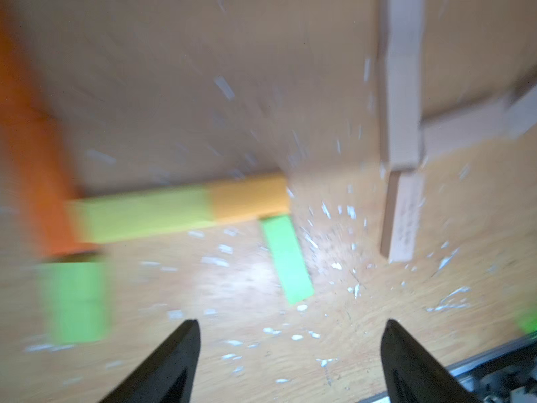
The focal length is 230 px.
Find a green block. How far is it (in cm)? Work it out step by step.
Position in the image: (287, 258)
Endpoints: (273, 216), (301, 300)
Span in the image = √((301 − 273)² + (300 − 216)²) = 89 px
Real span ≈ 7.9 cm
Distance from the camera = focal length × real span ÷ span in the image = 230 × 7.9 ÷ 89 = 20.4 cm
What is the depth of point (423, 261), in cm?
23.4
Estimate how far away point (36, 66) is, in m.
0.15
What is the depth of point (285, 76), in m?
0.18
